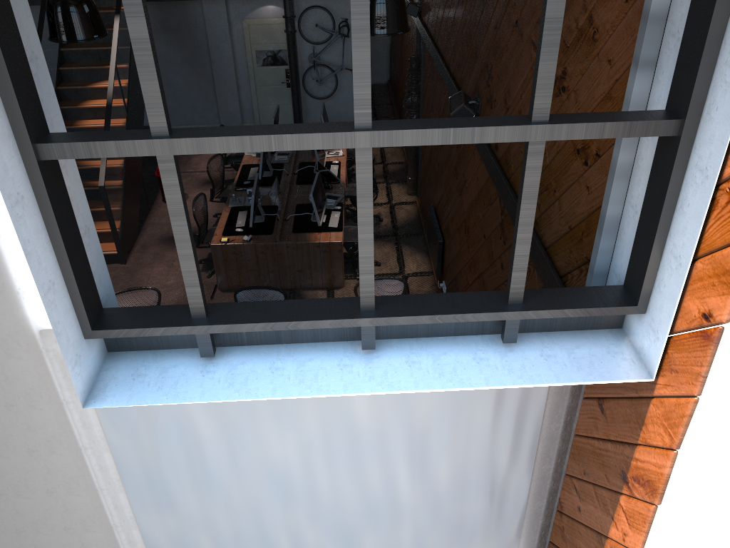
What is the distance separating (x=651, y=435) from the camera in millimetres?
2679

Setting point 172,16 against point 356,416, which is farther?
point 172,16

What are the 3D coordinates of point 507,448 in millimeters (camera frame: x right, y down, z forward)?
(827, 1014, 3676)

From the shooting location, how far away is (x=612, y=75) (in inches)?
115

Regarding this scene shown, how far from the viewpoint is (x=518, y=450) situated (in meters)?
3.69

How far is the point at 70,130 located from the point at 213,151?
878cm

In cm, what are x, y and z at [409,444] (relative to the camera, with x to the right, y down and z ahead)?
(26, 98, 362)

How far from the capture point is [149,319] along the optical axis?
103 inches

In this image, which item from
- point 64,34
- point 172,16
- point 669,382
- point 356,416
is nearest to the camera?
point 669,382

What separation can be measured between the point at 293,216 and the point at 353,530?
5523mm

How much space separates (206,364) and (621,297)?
180cm

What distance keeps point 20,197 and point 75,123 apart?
28.3 ft

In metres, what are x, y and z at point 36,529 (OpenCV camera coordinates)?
(-2.03, 1.58, 3.90)

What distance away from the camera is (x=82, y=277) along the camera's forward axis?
8.20 feet

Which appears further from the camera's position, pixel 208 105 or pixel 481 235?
pixel 208 105

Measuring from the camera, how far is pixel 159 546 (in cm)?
405

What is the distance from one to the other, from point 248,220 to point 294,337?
20.4 feet

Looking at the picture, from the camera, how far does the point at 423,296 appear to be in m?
2.72

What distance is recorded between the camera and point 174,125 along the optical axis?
13744 millimetres

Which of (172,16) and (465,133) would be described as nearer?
(465,133)

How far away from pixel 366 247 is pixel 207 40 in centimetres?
1175

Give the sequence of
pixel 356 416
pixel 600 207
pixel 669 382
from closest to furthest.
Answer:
1. pixel 669 382
2. pixel 600 207
3. pixel 356 416

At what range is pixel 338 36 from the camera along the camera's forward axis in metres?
12.5
